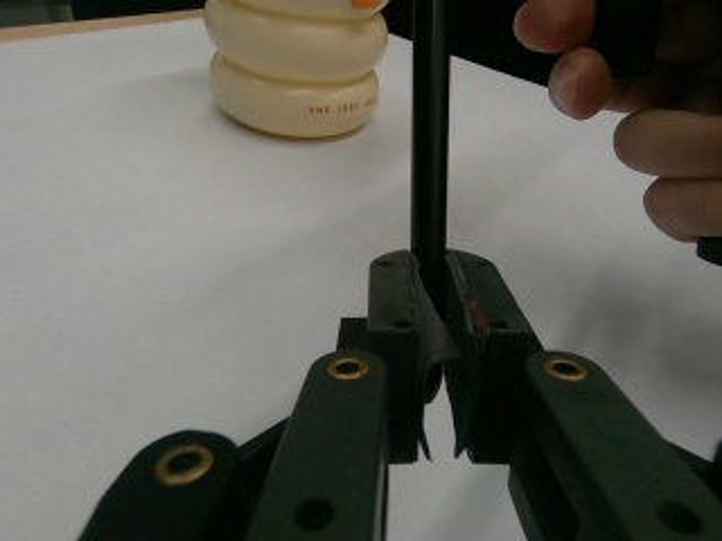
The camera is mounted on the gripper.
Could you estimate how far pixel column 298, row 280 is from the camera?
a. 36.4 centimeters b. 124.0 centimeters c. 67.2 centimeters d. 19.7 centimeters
d
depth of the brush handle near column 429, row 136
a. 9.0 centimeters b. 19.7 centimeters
a
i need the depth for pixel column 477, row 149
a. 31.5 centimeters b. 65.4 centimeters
a
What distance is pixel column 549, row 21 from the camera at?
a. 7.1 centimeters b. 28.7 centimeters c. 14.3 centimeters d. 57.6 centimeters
c
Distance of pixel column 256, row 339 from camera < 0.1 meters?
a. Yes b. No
b
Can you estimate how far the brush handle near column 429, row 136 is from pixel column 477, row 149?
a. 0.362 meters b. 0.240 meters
b
